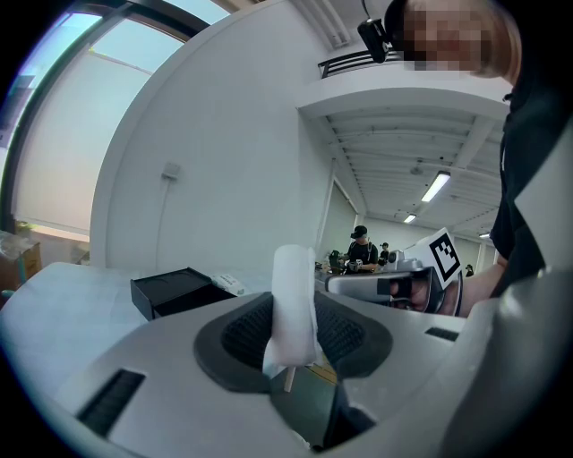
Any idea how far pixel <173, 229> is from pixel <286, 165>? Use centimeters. 110 cm
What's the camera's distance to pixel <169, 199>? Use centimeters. 59 cm
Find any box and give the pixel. <175, 291>
